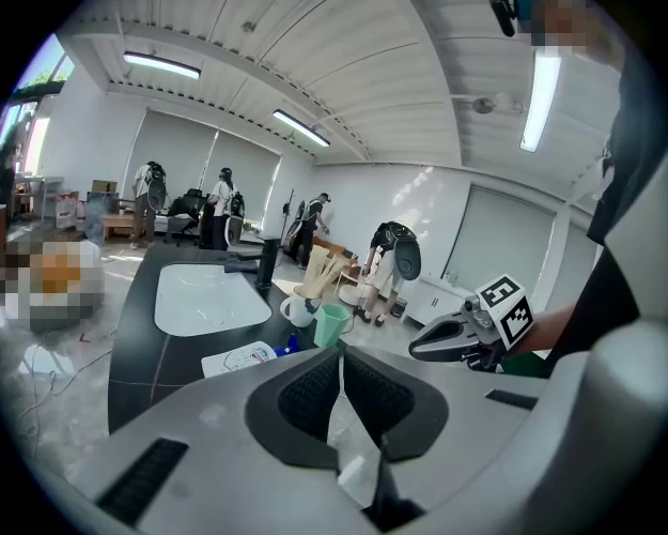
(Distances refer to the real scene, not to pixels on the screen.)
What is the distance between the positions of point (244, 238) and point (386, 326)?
3.772m

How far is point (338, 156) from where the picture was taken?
144.81 inches

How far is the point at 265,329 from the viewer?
14.08 inches

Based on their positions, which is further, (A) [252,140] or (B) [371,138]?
(A) [252,140]

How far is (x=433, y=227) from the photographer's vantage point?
244.1cm

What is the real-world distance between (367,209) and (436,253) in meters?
1.666

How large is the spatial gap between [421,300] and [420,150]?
8.481 feet

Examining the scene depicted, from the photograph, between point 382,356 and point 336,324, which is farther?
point 336,324

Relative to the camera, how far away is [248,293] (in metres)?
0.525

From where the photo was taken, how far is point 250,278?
1.929ft

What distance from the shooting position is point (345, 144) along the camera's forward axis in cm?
273.1

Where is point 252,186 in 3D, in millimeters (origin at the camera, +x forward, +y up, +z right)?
(3534, 2010, -2026)

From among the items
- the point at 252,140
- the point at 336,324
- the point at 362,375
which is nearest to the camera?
the point at 362,375

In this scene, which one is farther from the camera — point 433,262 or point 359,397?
point 433,262

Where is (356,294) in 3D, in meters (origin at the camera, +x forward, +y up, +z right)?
(2.536, -0.437, 0.358)

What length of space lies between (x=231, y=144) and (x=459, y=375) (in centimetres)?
459.8

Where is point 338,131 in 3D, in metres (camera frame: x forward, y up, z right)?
(2.433, 2.502, 0.069)

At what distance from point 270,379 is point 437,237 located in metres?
2.982

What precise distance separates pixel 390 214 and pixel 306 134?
2.145 meters

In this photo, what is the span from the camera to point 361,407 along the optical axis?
8.3 centimetres

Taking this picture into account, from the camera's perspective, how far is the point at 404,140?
7.250ft

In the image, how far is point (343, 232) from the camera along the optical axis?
367.1 cm

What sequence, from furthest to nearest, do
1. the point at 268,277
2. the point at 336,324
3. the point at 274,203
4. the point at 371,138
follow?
the point at 274,203 → the point at 371,138 → the point at 268,277 → the point at 336,324
